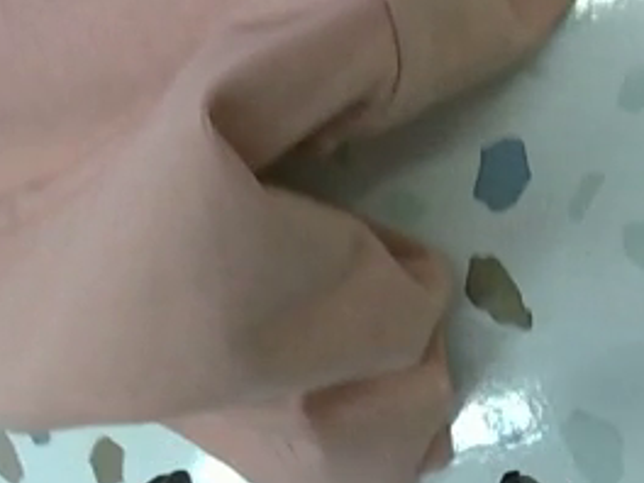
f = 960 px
- Which is more close to camera, the surface at [67, 91] or the surface at [271, 157]? Answer in JSON.
- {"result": "surface at [271, 157]"}
- Which of the surface at [201, 472] and the surface at [318, 130] is at the greater distance from the camera? Answer in JSON.
- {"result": "surface at [201, 472]"}
- distance camera the surface at [596, 3]
In centimetres, please. Answer in JSON.
- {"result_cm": 19.4}
- Taking depth into account, what's the distance between the surface at [425, 18] and the surface at [201, 472]? In centimetres, please. Answer in JSON.
- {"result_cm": 13.6}
- Could you tell me how far apart the surface at [318, 130] and the surface at [67, 91] really are? In centimetres, please. Answer in JSON.
- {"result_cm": 8.2}
- Quick one: depth of the surface at [425, 18]? In centimetres, please. Answer in JSON.
- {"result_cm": 18.3}
- What's the distance to the surface at [398, 425] from the camera position? In centimetres, please. Answer in JSON.
- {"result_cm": 21.0}
- How long would a straight line from the surface at [398, 425] to the surface at [271, 157] be? In centimetres, please. Answer in JSON.
- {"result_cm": 6.6}
